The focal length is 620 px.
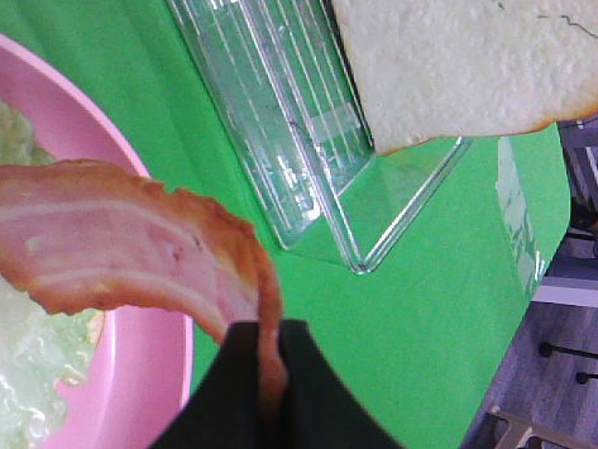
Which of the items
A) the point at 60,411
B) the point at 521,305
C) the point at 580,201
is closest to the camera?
the point at 60,411

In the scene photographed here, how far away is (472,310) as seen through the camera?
480 millimetres

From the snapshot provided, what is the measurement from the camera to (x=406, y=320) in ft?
1.335

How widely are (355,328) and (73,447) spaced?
0.606 ft

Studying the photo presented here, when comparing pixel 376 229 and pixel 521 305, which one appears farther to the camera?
pixel 521 305

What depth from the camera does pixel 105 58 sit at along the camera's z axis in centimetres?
23.0

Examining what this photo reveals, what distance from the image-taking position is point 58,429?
7.48 inches

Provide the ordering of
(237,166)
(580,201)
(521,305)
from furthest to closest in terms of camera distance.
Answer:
(580,201) → (521,305) → (237,166)

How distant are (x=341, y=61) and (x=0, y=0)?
188 mm

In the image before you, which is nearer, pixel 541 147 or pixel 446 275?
pixel 446 275

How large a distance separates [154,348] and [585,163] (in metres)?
3.240

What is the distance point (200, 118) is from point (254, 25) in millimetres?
54

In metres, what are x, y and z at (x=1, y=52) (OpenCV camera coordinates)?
(-0.083, -0.048, 0.170)

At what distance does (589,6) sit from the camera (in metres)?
0.271

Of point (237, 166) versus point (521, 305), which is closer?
point (237, 166)

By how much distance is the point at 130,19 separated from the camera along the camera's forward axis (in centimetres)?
23.8

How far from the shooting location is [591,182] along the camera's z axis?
3.141 meters

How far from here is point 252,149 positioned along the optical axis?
286mm

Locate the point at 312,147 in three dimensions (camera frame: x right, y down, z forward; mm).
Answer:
(6, -31, 253)

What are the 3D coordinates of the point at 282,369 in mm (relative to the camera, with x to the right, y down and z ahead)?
(-3, 22, 97)

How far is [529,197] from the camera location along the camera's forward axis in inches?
22.31

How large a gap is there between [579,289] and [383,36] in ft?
6.829

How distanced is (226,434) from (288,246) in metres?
0.234
